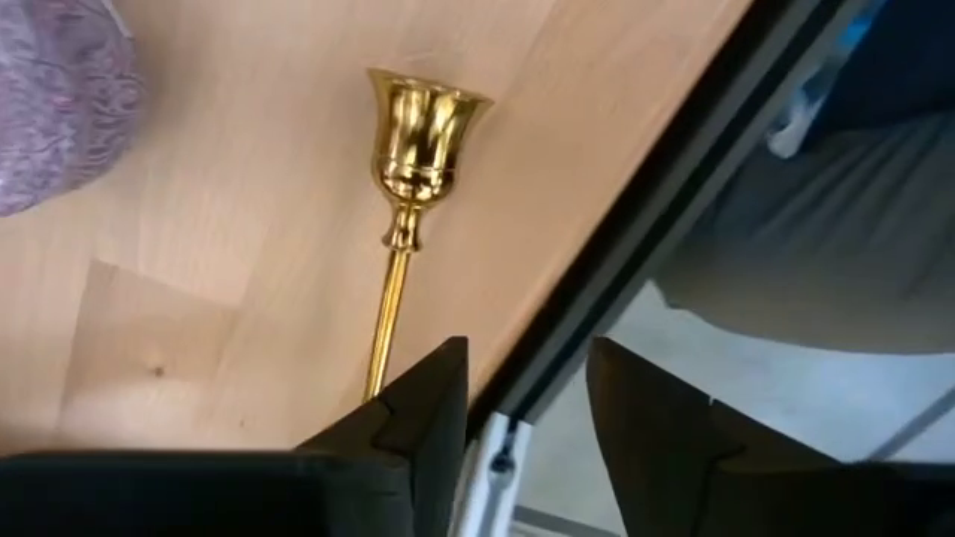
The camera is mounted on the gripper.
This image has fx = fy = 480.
(1) Estimate how far the black frame rail seen at <655, 194> sits to the left or right of the gripper tips. Measure in centimeters. Roughly is fine. Count right as positive.
Solution: 5
(2) Do we move right or left to line up with the gold candle stick holder seen at <403, 224>?
Solution: left
(3) how far ahead of the gripper tips is the black frame rail seen at <655, 194> along its axis
Measure in centimeters. Roughly is fine.
Solution: 7
